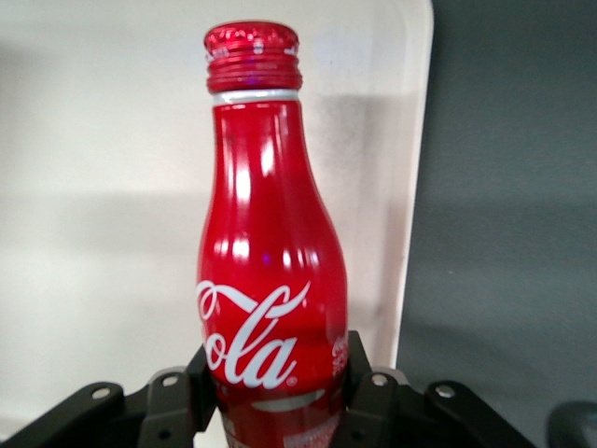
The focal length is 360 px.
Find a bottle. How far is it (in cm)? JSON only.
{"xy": [272, 273], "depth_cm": 9.8}
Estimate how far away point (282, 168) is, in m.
0.10
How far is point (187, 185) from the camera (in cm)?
18.4
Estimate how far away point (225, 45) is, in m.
0.09
